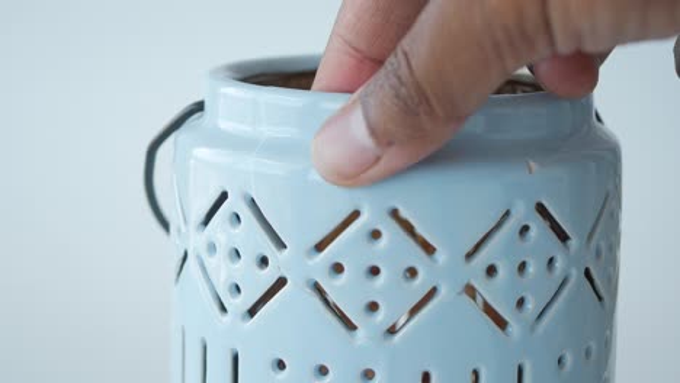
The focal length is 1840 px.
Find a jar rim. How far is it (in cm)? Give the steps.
Location: (294, 102)
Edges: (209, 90), (593, 119)
Span in pixels = sqrt((593 - 209)**2 + (119 - 90)**2) = 385 px
True span ~ 8.9 cm
Distance = focal length * true span / span in pixels = 1840 * 8.9 / 385 = 42.5 cm
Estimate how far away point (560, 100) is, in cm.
43.0
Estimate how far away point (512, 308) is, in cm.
42.1
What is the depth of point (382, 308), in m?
0.415
